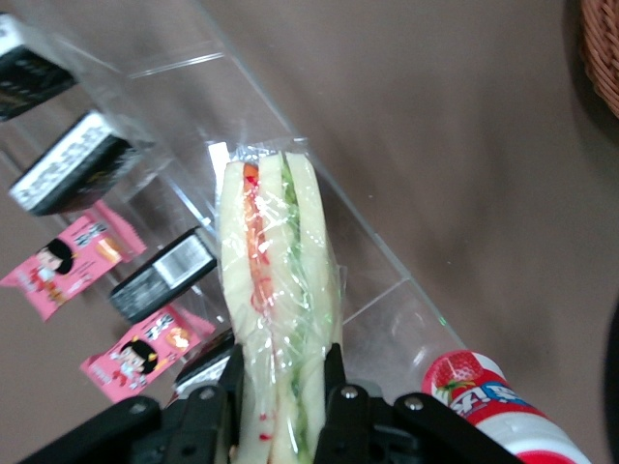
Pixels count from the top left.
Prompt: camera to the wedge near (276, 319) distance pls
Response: approximately 14.0 centimetres

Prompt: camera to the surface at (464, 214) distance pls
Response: approximately 36.2 centimetres

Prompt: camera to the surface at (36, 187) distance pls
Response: approximately 22.3 centimetres

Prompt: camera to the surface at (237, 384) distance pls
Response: approximately 12.1 centimetres

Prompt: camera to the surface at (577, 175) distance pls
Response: approximately 35.2 centimetres

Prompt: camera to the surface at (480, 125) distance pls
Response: approximately 34.7 centimetres

